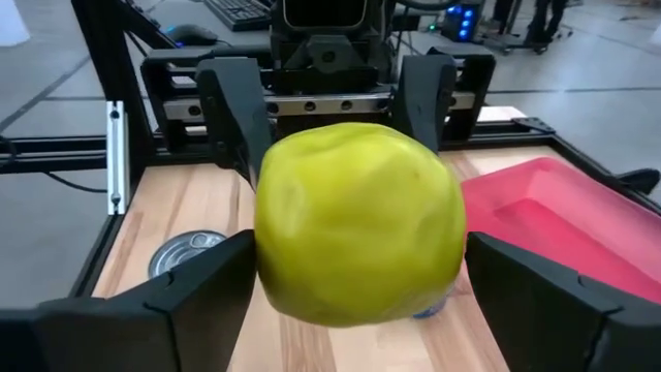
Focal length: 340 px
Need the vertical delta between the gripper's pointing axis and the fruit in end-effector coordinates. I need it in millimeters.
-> up by 18 mm
